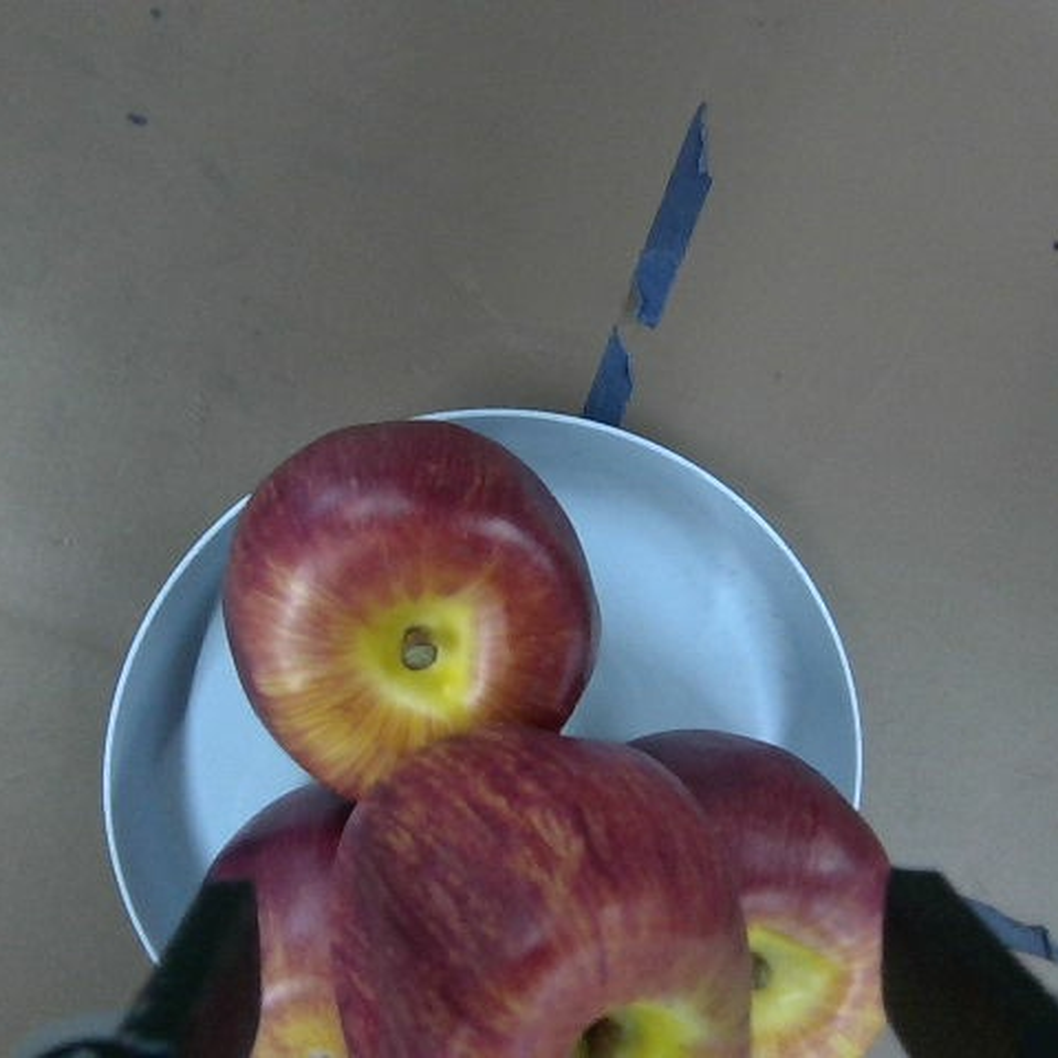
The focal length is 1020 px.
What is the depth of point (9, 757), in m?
0.258
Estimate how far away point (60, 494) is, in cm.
24.9
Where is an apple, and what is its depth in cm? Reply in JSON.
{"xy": [536, 904], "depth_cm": 14.0}
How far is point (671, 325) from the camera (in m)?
0.254
